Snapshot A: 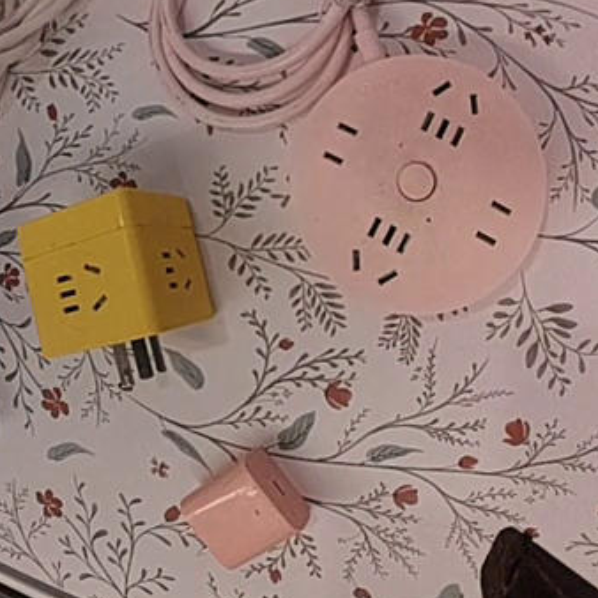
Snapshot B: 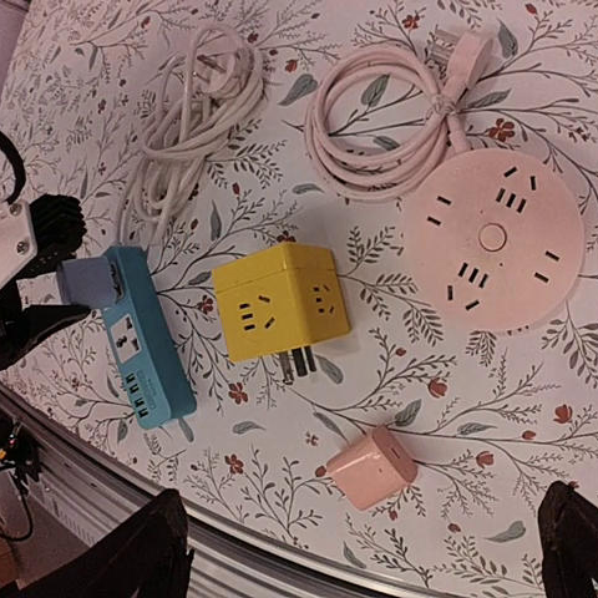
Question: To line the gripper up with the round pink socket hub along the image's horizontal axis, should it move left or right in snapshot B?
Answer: Right.

